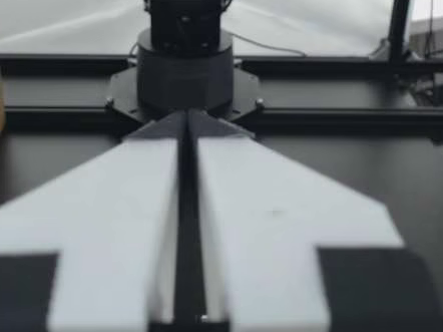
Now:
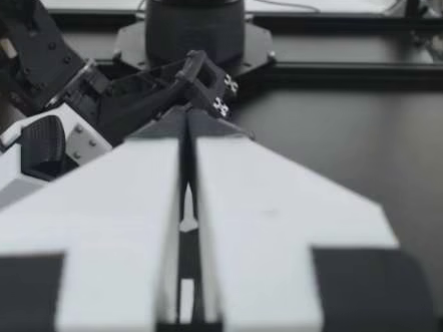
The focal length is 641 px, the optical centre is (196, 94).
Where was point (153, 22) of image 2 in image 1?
[145, 71]
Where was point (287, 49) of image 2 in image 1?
[274, 95]
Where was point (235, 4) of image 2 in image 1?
[224, 53]
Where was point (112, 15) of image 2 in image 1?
[103, 60]
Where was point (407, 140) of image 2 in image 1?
[391, 187]
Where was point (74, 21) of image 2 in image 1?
[68, 67]
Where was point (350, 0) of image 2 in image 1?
[336, 43]
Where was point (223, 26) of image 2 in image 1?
[212, 75]
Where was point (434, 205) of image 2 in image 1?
[416, 252]
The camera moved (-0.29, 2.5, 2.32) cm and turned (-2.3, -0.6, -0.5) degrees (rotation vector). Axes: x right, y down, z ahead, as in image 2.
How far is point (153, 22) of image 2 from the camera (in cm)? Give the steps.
Same point in image 1: (145, 71)
Lens distortion: small
Without the rotation = (145, 71) rotated by (2.3, 0.6, 0.5) degrees = (152, 45)
Shift in y = 45 - 22 = 23 px
Pixels from centre = 45 - 94 = -49 px
Depth = (focal length * move down - pixels from centre * move ahead) / shift = (641 * 2.5 - (-49) * 2.32) / 23 = (1602.5 - (-113.68)) / 23 = 1716.18 / 23 = 74.6 cm
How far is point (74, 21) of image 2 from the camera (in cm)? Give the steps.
Same point in image 1: (68, 67)
Lens distortion: small
Without the rotation = (68, 67) rotated by (2.3, 0.6, 0.5) degrees = (75, 40)
Shift in y = 40 - 21 = 19 px
Pixels from centre = 40 - 94 = -54 px
Depth = (focal length * move down - pixels from centre * move ahead) / shift = (641 * 2.5 - (-54) * 2.32) / 19 = (1602.5 - (-125.28)) / 19 = 1727.78 / 19 = 90.9 cm
